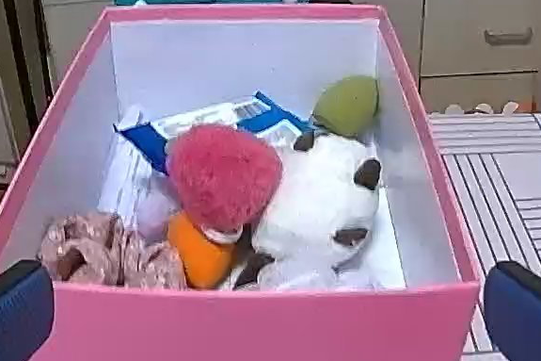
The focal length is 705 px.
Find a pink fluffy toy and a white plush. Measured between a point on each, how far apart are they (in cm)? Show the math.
Pink fluffy toy: at (224, 173), depth ≈ 38.0 cm
White plush: at (328, 211), depth ≈ 38.3 cm
Offset across the image ≈ 6.1 cm
Depth offset = 38.3 − 38.0 = 0.3 cm
Total distance = √(offset across the image² + depth offset²) = √(6.1² + 0.3²) = 6.1 cm
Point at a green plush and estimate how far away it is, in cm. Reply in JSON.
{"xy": [347, 103], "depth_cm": 49.6}
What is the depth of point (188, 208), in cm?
38.9
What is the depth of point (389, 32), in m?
0.473
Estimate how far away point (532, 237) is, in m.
0.434
